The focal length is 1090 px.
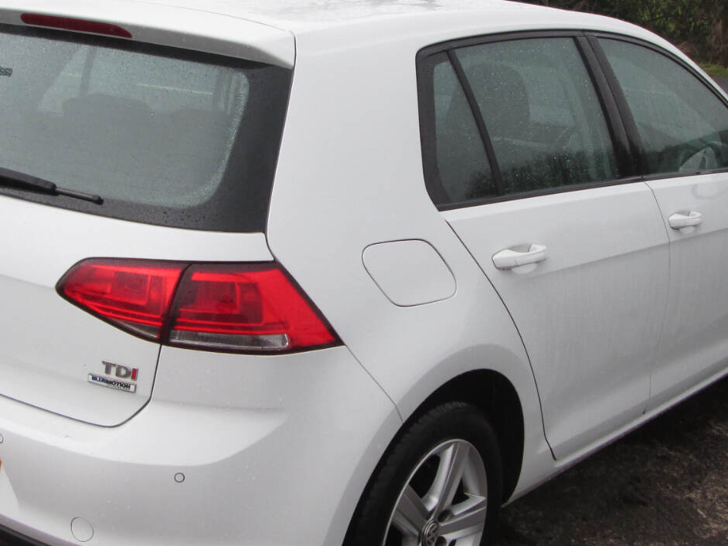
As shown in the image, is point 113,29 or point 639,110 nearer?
point 113,29

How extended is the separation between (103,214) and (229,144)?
306 mm

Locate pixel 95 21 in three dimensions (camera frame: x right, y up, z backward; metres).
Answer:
(-0.64, 0.60, -2.53)

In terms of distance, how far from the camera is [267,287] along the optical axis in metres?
2.20

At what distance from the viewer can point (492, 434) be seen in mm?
2757

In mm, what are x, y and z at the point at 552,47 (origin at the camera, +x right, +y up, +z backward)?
(570, 682, -3265)

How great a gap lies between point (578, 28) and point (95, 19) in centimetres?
156

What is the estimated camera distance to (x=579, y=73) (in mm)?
3341

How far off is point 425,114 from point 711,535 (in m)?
1.74

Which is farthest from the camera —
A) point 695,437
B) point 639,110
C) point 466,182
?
point 695,437

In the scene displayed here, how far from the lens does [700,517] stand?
11.7 feet

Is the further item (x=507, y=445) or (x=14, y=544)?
(x=507, y=445)

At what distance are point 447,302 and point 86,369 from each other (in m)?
0.83

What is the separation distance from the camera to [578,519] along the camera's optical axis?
3523mm

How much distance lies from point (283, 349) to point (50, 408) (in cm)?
53

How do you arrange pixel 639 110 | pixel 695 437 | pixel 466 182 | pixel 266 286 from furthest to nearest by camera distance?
pixel 695 437
pixel 639 110
pixel 466 182
pixel 266 286

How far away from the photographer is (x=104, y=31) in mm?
2537

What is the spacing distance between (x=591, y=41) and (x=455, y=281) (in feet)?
4.10

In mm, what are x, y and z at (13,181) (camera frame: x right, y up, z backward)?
(-787, 205, -2410)

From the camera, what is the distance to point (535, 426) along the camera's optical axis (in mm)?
2961

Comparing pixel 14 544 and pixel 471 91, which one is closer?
pixel 14 544

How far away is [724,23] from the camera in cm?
2183

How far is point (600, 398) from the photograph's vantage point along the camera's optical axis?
3.23m
